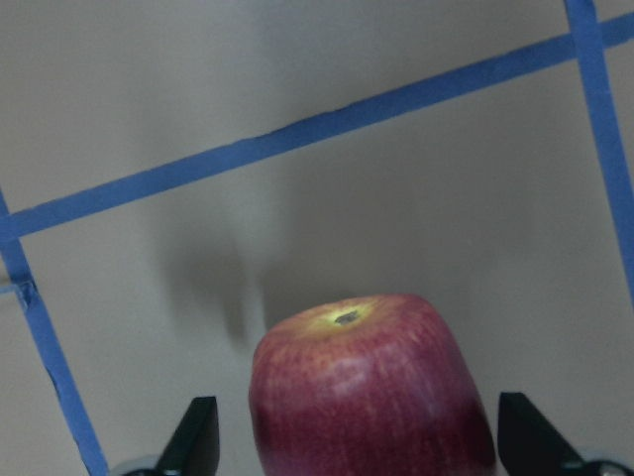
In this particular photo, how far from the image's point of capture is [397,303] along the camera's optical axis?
0.151 meters

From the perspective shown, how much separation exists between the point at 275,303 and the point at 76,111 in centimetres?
10.4

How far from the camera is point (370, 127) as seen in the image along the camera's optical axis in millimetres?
173

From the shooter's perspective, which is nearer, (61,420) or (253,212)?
(253,212)

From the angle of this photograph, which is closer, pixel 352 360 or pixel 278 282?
pixel 352 360

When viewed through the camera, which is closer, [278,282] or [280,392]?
[280,392]

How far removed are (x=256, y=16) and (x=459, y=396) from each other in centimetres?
14.3

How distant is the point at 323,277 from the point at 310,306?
0.014 m

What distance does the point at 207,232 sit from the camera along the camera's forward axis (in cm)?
18.1

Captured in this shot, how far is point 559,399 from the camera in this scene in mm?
194

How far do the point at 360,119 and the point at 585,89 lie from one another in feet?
0.273

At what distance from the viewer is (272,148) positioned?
175 millimetres

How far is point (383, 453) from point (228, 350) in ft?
0.293

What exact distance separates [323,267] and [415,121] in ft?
0.215

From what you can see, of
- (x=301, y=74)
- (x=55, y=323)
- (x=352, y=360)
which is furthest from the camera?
(x=55, y=323)

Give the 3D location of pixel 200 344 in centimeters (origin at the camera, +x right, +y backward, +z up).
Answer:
(-5.1, -19.0, -4.4)

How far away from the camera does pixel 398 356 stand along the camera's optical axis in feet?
0.426

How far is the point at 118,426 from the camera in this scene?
7.81 inches

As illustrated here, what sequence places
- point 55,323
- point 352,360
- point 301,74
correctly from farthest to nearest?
point 55,323, point 301,74, point 352,360

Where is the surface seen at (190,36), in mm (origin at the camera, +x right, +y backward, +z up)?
(-48, -166, 72)

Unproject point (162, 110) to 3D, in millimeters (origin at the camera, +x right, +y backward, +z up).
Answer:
(-60, -171, 46)

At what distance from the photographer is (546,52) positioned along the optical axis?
0.167 m

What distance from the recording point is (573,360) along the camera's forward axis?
19.0 centimetres
